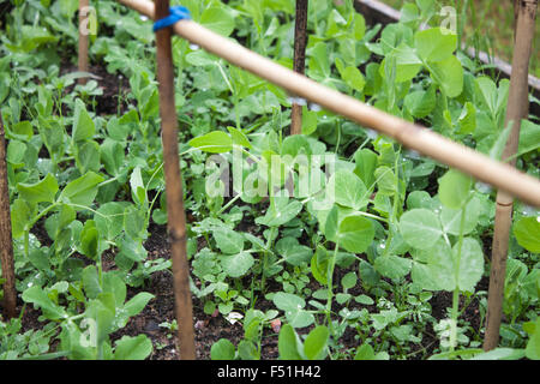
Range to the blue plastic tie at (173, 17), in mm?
The depth is 1018 mm.
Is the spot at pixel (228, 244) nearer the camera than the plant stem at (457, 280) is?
no
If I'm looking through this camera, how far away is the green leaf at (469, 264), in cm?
Around 107.5 cm.
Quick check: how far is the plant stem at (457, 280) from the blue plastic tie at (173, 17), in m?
They're about 0.405 m apart.
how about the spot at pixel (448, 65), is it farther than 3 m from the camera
no
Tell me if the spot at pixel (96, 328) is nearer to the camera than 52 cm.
no
